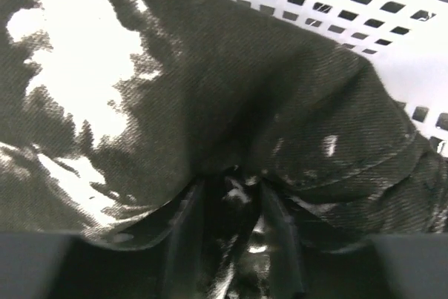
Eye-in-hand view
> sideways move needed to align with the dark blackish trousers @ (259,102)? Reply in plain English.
The sideways correction needed to align the end effector with the dark blackish trousers @ (259,102) is 0.9 cm to the right.
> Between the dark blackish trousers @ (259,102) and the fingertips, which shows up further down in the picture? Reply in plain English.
In the picture, the fingertips appear further down.
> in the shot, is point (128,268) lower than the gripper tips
Yes.
